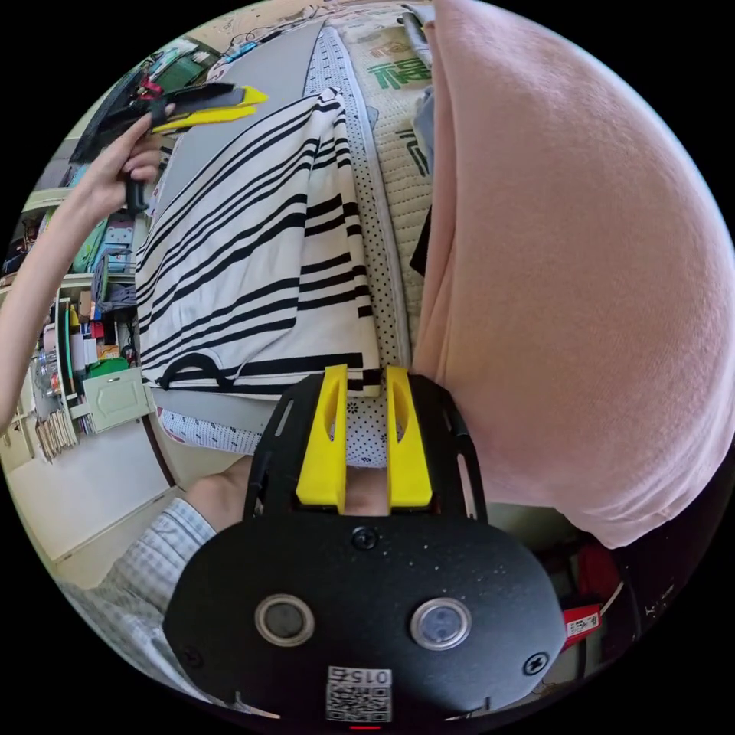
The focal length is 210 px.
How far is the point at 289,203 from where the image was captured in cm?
24.5

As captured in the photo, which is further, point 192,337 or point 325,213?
point 192,337

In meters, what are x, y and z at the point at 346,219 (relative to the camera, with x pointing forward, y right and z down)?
(0.237, -0.031, -0.199)

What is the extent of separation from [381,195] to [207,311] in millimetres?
355

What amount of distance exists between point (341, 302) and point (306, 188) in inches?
7.42

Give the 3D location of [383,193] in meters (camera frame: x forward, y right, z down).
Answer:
(0.216, 0.017, -0.227)

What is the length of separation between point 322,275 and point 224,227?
0.829 feet

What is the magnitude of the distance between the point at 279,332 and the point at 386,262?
17.5cm

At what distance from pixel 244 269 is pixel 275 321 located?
0.371ft

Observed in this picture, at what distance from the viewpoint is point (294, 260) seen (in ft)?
0.870

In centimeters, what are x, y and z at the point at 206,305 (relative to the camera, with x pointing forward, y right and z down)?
(32.8, -31.2, -12.9)

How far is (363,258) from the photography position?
245 mm

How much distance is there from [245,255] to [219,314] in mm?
113

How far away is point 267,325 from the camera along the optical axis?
0.293 m

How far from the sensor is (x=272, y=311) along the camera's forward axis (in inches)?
11.32

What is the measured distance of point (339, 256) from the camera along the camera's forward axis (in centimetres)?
25.2

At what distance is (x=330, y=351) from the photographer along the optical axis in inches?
10.93

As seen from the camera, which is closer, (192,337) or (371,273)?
(371,273)

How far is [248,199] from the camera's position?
267mm

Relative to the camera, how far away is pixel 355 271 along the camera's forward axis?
248mm
